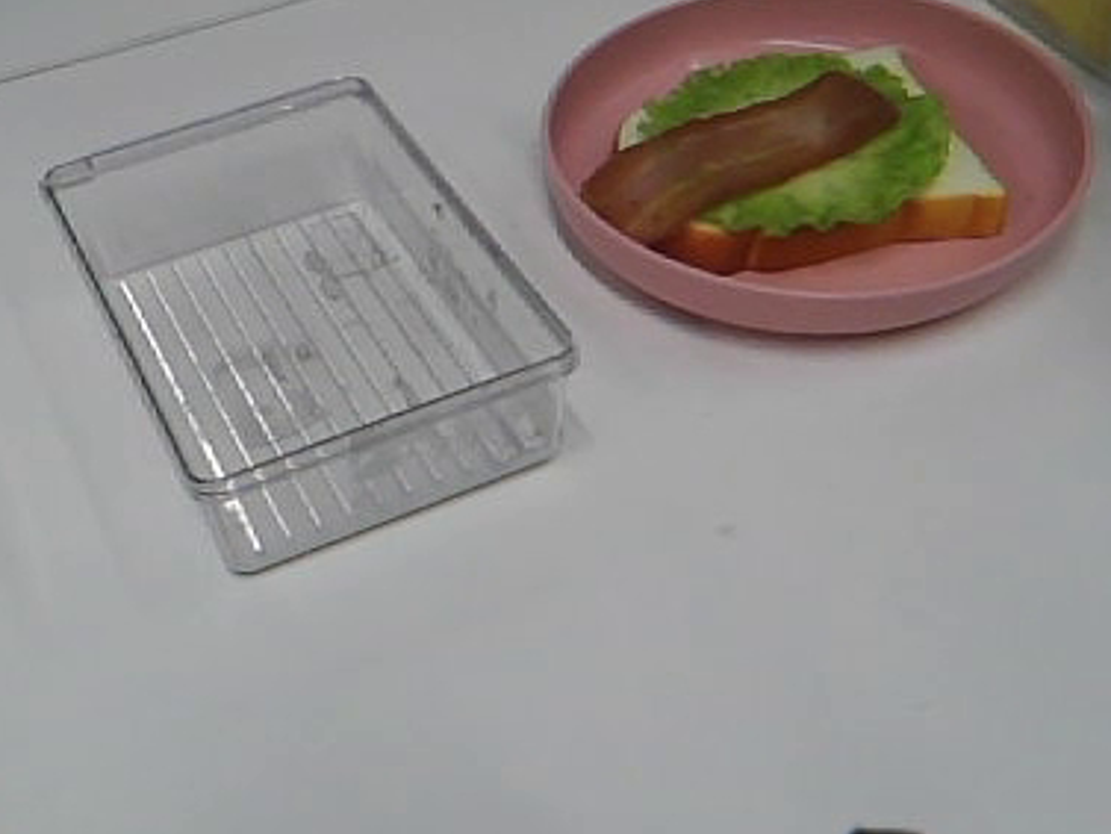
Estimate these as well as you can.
Name the smaller of the two real objects: the bacon strip at (711, 160) or the tray at (346, 358).
The bacon strip.

The tray at (346, 358): which way does the plate at (1015, 101) have to move to get there, right or left?
Left.

Which way does the tray at (346, 358) have to go in the picture to reach the plate at (1015, 101)? Up or down?
Up.

Down or up: in the picture, where is the tray at (346, 358) compared with the bacon strip at (711, 160)?
Down.

Can you tell me if the tray at (346, 358) is right or left of the bacon strip at (711, 160) in this shot?
Left.

